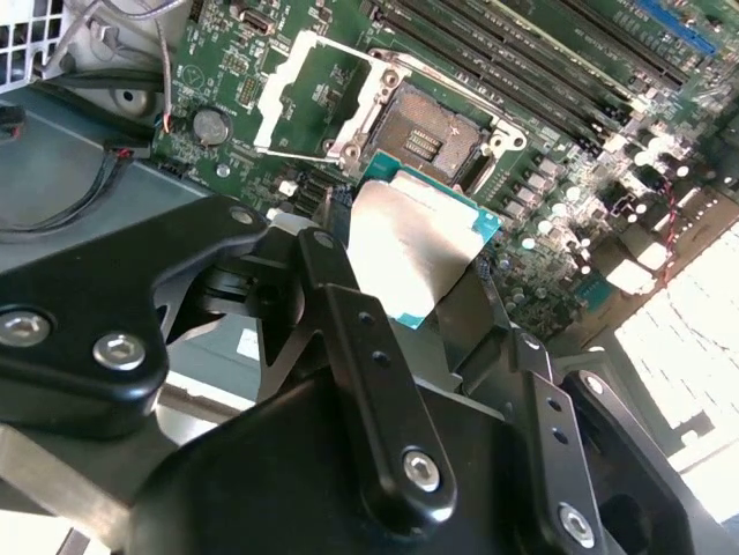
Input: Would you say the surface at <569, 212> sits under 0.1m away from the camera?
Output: no
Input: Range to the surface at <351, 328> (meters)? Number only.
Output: 0.082
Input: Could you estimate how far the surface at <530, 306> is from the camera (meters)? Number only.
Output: 0.330
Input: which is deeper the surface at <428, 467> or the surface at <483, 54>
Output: surface at <483, 54>
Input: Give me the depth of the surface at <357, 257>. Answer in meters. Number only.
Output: 0.149
